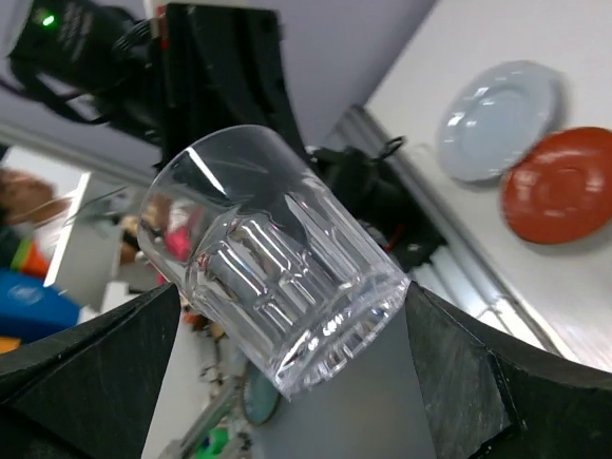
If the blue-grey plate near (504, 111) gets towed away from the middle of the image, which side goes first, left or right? Right.
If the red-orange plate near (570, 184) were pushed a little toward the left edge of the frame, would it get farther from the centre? No.
